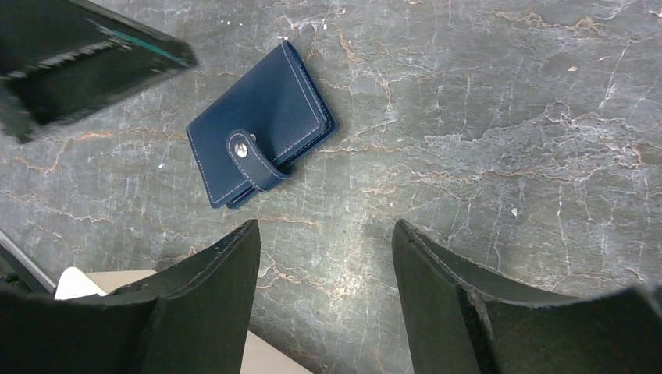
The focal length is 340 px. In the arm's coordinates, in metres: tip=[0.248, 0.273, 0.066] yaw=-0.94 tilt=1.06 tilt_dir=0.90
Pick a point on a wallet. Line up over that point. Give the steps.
Wallet: pixel (268, 122)
Spot straight below the gripper: (369, 225)
Gap right in the image ~ -0.062 m
Gap up in the image ~ 0.068 m
Image right, in the arm's axes = (cos(yaw), sin(yaw)) = (cos(-0.94), sin(-0.94)) = (0.590, -0.808)
Image up, in the arm's axes = (-sin(yaw), cos(yaw)) = (0.808, 0.590)
Move = gap right * image right + gap up * image up = -0.062 * (0.590, -0.808) + 0.068 * (0.808, 0.590) = (0.018, 0.090) m
Target = tip + move = (0.248, 0.273) + (0.018, 0.090) = (0.266, 0.363) m
Distance to move = sqrt(0.018**2 + 0.090**2) = 0.092 m
Lined up before moving (within 0.02 m)? 0.092 >= 0.02, so no
